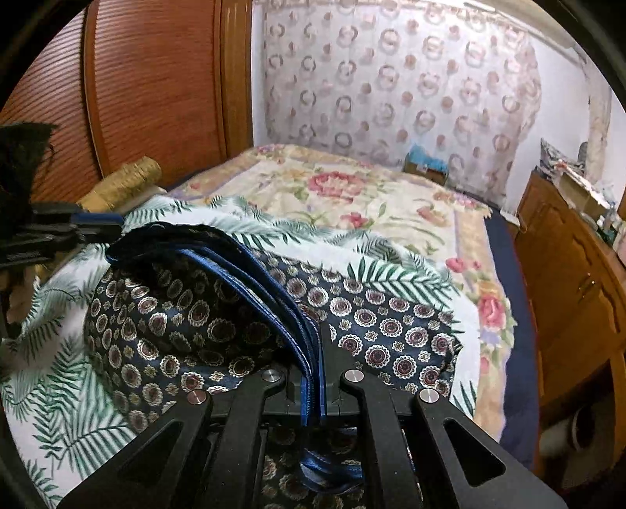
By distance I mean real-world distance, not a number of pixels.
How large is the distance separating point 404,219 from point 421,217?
8.7cm

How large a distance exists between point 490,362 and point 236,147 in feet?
5.55

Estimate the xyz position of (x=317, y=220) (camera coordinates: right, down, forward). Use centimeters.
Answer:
(1.9, -17.1, 86.8)

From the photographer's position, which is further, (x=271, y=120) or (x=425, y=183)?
(x=271, y=120)

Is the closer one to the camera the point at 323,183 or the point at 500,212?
the point at 323,183

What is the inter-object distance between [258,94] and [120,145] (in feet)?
5.35

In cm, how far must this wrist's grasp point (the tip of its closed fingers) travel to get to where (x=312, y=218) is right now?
77.7

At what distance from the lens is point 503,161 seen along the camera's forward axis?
129.6 centimetres

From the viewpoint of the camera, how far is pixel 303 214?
891 mm

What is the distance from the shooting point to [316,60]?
1.42m

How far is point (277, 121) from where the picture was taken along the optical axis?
6.286ft

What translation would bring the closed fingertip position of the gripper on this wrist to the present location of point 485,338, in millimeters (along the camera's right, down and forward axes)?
(481, 160, 397)

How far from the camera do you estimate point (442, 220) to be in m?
0.91

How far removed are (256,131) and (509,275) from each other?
7.429 feet

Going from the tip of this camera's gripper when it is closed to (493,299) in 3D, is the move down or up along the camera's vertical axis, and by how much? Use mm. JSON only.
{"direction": "down", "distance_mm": 65}

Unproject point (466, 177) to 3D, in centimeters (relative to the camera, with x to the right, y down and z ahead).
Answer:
(122.2, -71.2, 153.4)

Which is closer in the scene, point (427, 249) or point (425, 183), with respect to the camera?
point (427, 249)

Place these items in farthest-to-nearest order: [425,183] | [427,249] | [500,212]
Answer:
[500,212] > [425,183] > [427,249]

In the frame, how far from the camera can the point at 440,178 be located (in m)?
1.45

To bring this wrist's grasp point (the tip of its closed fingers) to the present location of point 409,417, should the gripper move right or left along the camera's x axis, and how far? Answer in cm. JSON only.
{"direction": "right", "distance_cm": 3.4}

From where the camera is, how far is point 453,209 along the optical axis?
3.262ft

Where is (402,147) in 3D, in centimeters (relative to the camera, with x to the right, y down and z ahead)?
(71.0, -95.0, 165.4)

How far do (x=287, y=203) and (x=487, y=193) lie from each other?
1659 mm

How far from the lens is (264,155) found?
1302 millimetres

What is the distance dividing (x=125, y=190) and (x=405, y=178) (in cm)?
125.4

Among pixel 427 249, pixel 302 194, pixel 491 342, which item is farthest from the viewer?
pixel 302 194

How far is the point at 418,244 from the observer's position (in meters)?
0.79
